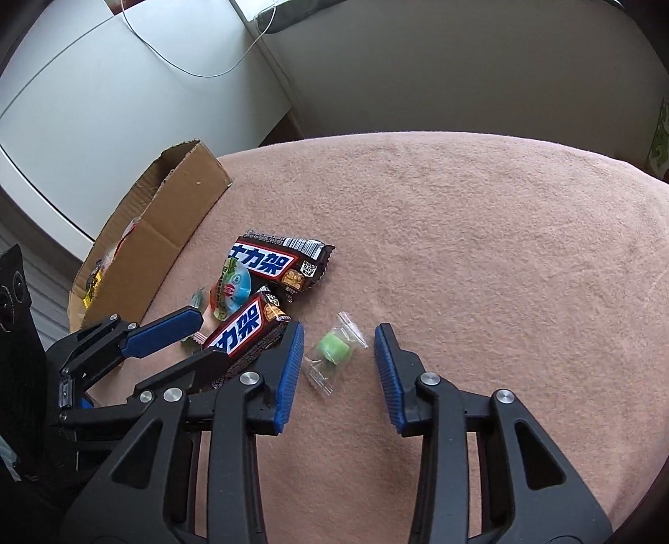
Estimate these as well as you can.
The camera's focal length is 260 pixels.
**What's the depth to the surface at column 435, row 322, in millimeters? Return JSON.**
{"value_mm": 119}

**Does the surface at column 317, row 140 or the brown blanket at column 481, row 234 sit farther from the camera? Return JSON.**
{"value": "surface at column 317, row 140"}

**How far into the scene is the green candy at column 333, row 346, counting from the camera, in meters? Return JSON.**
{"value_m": 0.12}

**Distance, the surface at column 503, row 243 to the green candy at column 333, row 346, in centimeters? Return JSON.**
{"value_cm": 11}

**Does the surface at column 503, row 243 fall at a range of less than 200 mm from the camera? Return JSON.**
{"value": true}

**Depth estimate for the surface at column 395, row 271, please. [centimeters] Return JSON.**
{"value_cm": 14}

